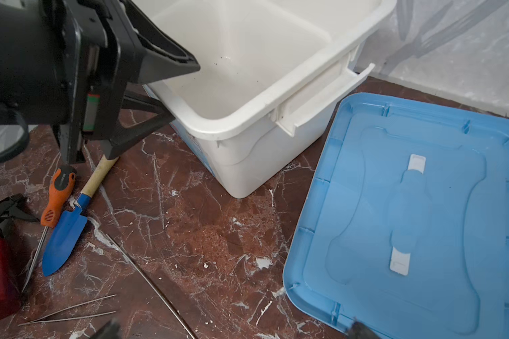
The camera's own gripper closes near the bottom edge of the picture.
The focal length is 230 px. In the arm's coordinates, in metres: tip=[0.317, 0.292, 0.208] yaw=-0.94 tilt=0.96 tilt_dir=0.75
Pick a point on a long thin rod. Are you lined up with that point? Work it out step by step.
Long thin rod: at (126, 257)
Going straight down, the gripper lands at: (255, 330)
Offset right in the image ≈ -0.181 m
Offset up in the image ≈ 0.089 m
Image right, in the arm's axes = (cos(yaw), sin(yaw)) = (cos(-0.94), sin(-0.94)) = (0.590, -0.808)
Image up, in the arm's axes = (-sin(yaw), cos(yaw)) = (0.808, 0.590)
Move = offset right × image right + offset up × image up = -0.181 × (0.590, -0.808) + 0.089 × (0.808, 0.590) = (-0.035, 0.199) m
Goal = tip + move = (0.317, 0.292) + (-0.035, 0.199) = (0.282, 0.491) m
Distance to move = √((-0.035)² + 0.199²) = 0.202 m
Lined up (within 0.02 m)? 0.202 ≥ 0.02, so no
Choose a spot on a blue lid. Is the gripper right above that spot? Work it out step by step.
Blue lid: at (417, 254)
Going straight down, the gripper lands at: (255, 330)
Offset right in the image ≈ 0.197 m
Offset up in the image ≈ 0.074 m
Image right, in the arm's axes = (cos(yaw), sin(yaw)) = (cos(-0.94), sin(-0.94)) = (0.590, -0.808)
Image up, in the arm's axes = (-sin(yaw), cos(yaw)) = (0.808, 0.590)
Move = offset right × image right + offset up × image up = 0.197 × (0.590, -0.808) + 0.074 × (0.808, 0.590) = (0.176, -0.116) m
Goal = tip + move = (0.317, 0.292) + (0.176, -0.116) = (0.493, 0.176) m
Distance to move = √(0.176² + (-0.116)²) = 0.211 m
Lined up (within 0.02 m)? 0.211 ≥ 0.02, so no
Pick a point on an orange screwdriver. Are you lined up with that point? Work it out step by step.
Orange screwdriver: at (62, 184)
Going straight down, the gripper lands at: (255, 330)
Offset right in the image ≈ -0.305 m
Offset up in the image ≈ 0.199 m
Image right, in the arm's axes = (cos(yaw), sin(yaw)) = (cos(-0.94), sin(-0.94)) = (0.590, -0.808)
Image up, in the arm's axes = (-sin(yaw), cos(yaw)) = (0.808, 0.590)
Move = offset right × image right + offset up × image up = -0.305 × (0.590, -0.808) + 0.199 × (0.808, 0.590) = (-0.019, 0.364) m
Goal = tip + move = (0.317, 0.292) + (-0.019, 0.364) = (0.298, 0.656) m
Distance to move = √((-0.019)² + 0.364²) = 0.364 m
Lined up (within 0.02 m)? 0.364 ≥ 0.02, so no
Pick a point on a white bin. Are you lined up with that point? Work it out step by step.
White bin: at (231, 126)
Going straight down, the gripper lands at: (255, 330)
Offset right in the image ≈ -0.003 m
Offset up in the image ≈ 0.136 m
Image right, in the arm's axes = (cos(yaw), sin(yaw)) = (cos(-0.94), sin(-0.94)) = (0.590, -0.808)
Image up, in the arm's axes = (-sin(yaw), cos(yaw)) = (0.808, 0.590)
Move = offset right × image right + offset up × image up = -0.003 × (0.590, -0.808) + 0.136 × (0.808, 0.590) = (0.108, 0.083) m
Goal = tip + move = (0.317, 0.292) + (0.108, 0.083) = (0.425, 0.375) m
Distance to move = √(0.108² + 0.083²) = 0.136 m
Lined up (within 0.02 m)? 0.136 ≥ 0.02, so no
